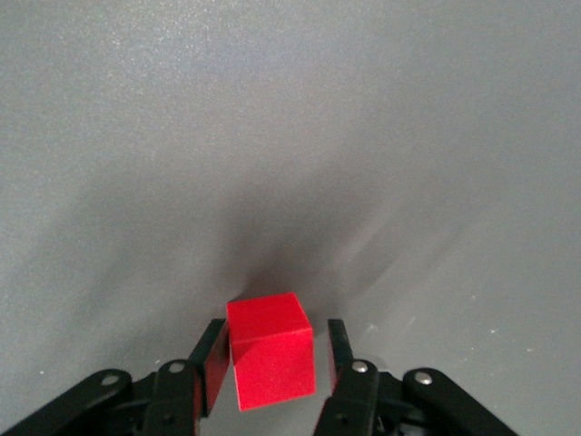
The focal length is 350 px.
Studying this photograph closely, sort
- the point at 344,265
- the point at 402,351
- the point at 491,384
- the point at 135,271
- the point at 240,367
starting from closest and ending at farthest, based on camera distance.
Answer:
the point at 240,367 < the point at 135,271 < the point at 344,265 < the point at 402,351 < the point at 491,384

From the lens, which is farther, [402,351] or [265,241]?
[402,351]

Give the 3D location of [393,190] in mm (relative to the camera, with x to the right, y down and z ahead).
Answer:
(51, -15, 178)

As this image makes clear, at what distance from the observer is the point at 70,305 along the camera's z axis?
0.155m

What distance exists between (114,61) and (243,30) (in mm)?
53

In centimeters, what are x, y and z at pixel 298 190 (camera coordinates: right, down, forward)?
(0.3, -1.4, 16.7)

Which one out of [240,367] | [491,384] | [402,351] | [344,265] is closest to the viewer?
[240,367]

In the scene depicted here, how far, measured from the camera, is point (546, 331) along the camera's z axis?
228 mm

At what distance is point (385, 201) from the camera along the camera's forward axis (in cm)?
17.9

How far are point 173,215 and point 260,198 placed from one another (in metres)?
0.040

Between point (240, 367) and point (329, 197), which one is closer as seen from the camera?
point (240, 367)

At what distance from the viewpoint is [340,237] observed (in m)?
0.178

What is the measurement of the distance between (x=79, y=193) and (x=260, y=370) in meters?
0.104

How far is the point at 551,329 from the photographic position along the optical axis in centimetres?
22.8

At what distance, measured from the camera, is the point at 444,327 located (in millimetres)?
207

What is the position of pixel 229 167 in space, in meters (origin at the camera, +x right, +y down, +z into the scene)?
(-0.028, -0.023, 0.157)

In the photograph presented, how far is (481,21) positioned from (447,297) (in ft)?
0.476

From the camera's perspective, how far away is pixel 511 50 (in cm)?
17.5

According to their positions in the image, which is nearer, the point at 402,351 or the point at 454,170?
the point at 454,170

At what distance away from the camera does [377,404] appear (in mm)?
101

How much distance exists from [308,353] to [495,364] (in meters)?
0.152

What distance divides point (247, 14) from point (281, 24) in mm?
15

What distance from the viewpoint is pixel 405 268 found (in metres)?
0.191
